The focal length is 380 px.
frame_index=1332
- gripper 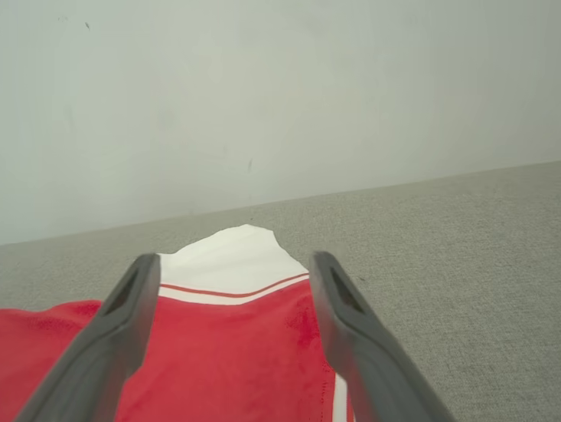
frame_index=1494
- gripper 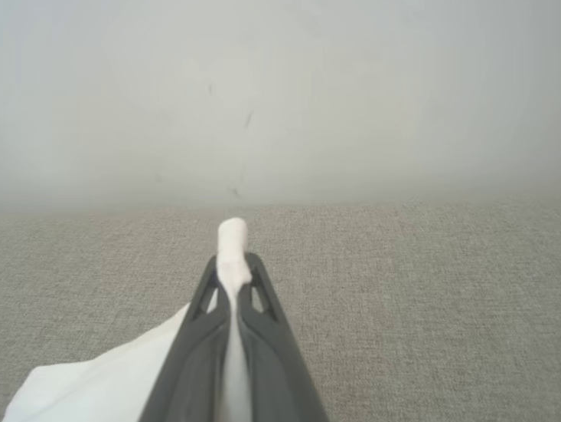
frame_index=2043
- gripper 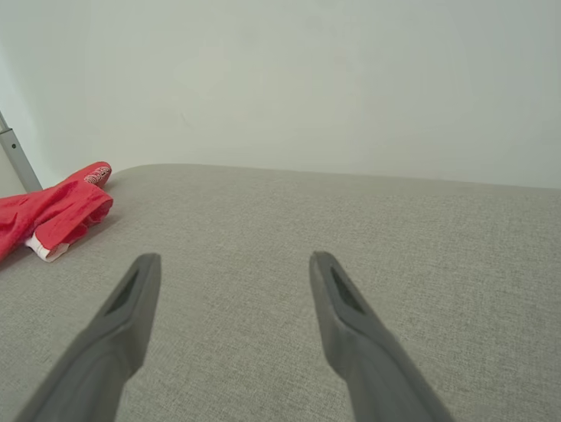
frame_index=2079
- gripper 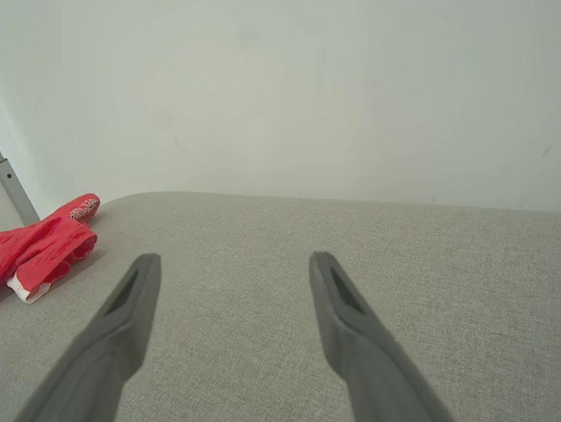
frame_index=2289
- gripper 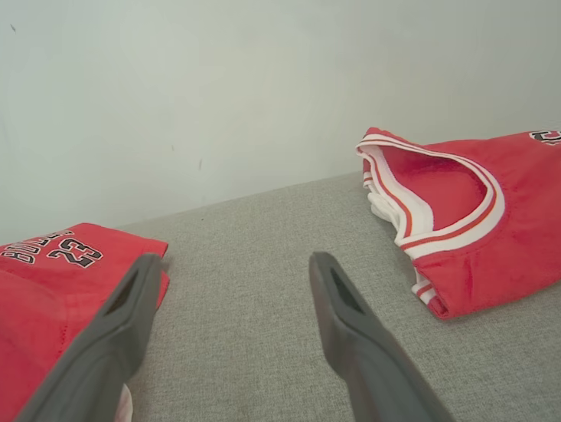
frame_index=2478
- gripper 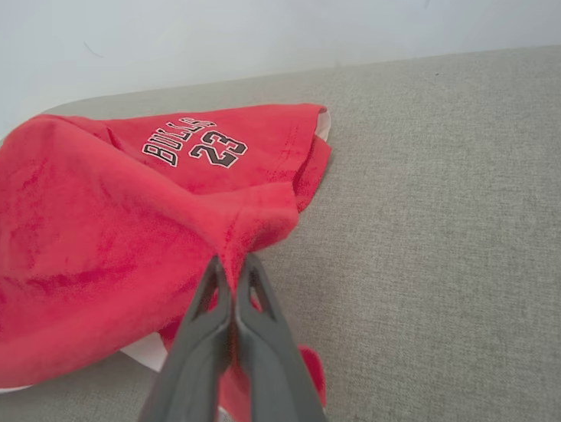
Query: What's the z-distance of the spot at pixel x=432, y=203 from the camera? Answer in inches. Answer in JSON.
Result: {"value_in": 8.2}
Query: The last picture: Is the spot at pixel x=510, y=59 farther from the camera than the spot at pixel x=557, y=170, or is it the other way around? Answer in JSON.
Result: {"value": "spot at pixel x=510, y=59"}
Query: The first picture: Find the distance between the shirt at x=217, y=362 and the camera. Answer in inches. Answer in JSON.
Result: {"value_in": 8.6}
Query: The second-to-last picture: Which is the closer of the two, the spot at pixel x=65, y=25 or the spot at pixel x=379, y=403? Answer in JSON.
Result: {"value": "spot at pixel x=379, y=403"}
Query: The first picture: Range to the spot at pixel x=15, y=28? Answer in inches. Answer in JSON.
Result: {"value_in": 19.4}
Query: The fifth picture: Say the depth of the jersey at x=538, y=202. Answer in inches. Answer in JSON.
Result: {"value_in": 9.7}
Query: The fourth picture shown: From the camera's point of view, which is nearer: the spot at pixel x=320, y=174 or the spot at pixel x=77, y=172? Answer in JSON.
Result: {"value": "spot at pixel x=320, y=174"}
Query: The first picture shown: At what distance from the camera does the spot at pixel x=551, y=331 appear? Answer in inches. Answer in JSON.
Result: {"value_in": 8.4}
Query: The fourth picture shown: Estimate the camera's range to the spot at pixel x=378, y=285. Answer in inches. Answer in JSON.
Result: {"value_in": 10.3}
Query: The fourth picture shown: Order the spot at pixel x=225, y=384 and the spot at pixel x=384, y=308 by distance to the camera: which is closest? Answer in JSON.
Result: {"value": "spot at pixel x=225, y=384"}
